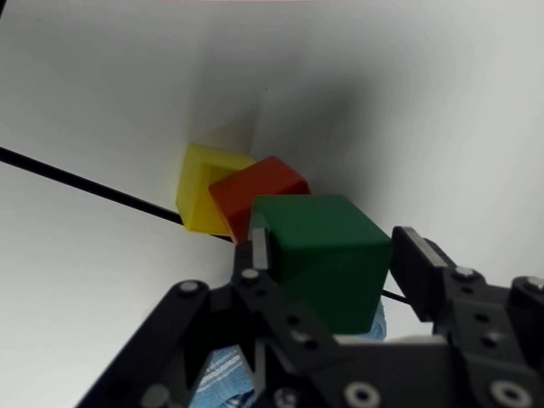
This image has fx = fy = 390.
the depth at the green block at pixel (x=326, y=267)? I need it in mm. About 156 millimeters from the camera.
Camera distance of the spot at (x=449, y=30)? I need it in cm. Roughly 33 centimeters.
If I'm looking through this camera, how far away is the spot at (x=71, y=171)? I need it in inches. Roughly 10 inches.
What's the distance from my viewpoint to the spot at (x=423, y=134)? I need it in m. Maybe 0.36 meters.
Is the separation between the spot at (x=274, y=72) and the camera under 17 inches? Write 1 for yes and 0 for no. 1
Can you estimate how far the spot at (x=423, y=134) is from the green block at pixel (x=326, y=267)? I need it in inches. About 10 inches apart.
